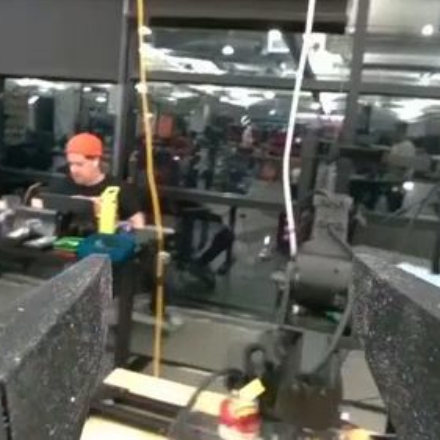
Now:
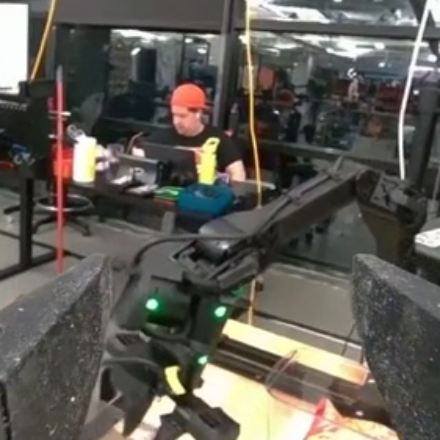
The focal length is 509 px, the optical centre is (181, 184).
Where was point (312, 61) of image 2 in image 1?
[208, 109]
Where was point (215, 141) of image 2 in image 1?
[114, 190]
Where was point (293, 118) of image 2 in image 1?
[192, 164]
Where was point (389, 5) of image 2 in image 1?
[274, 58]
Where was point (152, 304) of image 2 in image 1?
hidden
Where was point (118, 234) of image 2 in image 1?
[16, 289]
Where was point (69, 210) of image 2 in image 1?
out of view
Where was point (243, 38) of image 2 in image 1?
[139, 88]
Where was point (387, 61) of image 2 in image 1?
[277, 109]
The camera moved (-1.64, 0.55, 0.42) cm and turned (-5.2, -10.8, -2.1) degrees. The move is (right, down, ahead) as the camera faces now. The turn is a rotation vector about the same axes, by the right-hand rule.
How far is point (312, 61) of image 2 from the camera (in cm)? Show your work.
Match in image 1: (208, 109)
Lens distortion: small
Without the rotation = (208, 109) rotated by (5.2, 10.8, 2.1) degrees = (312, 61)
Disparity in x = 312 − 312 = 0 px, too small to triangulate
Estimated depth ≈ 341.8 cm
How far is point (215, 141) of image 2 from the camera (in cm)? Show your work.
Match in image 1: (114, 190)
Lens distortion: small
Without the rotation = (114, 190) rotated by (5.2, 10.8, 2.1) degrees = (211, 143)
Disparity in x = 211 − 215 = -4 px, too small to triangulate
Estimated depth ≈ 260.5 cm
